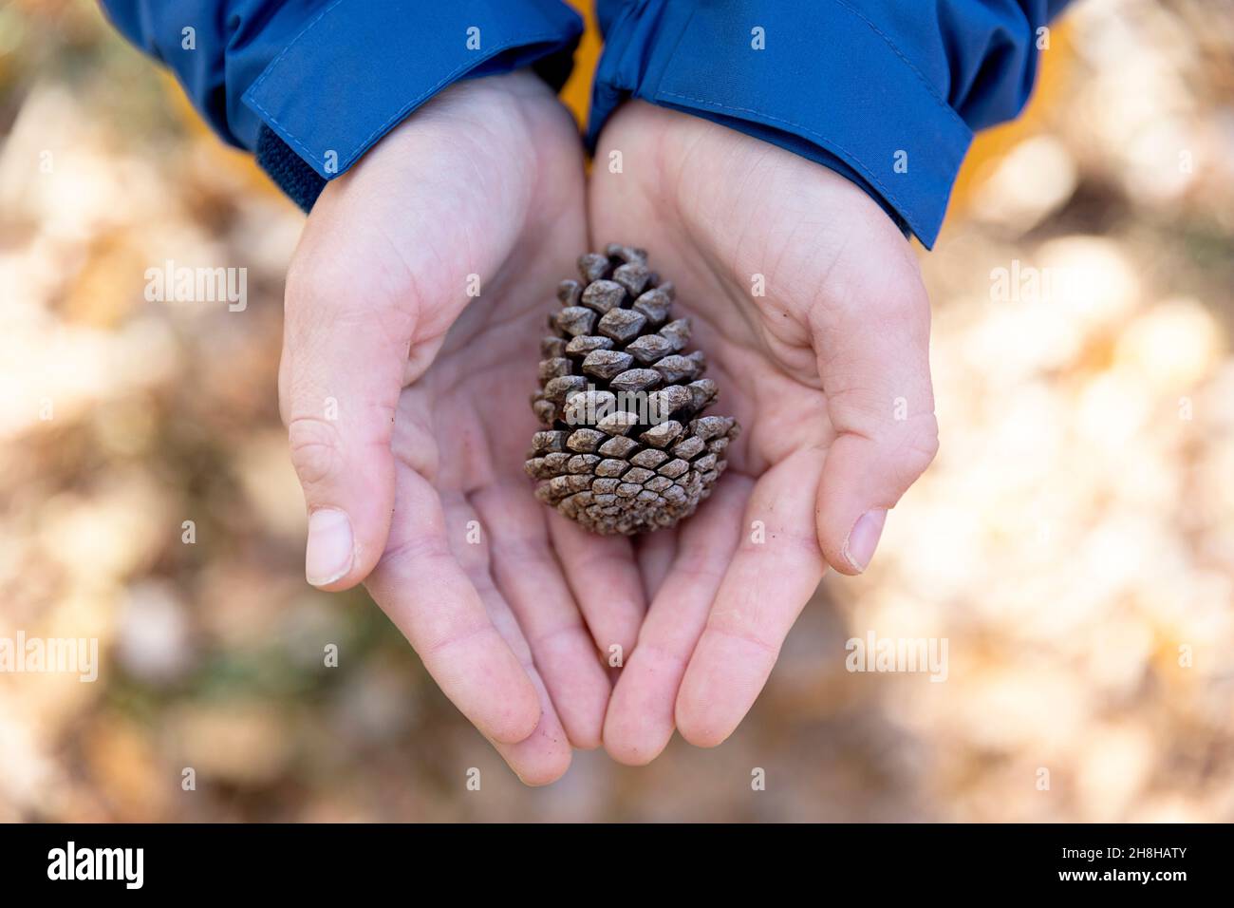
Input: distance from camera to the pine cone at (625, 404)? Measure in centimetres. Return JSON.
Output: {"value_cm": 31.2}
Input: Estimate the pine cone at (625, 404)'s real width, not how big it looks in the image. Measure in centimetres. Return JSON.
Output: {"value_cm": 4.0}
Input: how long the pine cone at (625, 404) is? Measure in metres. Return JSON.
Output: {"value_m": 0.064}
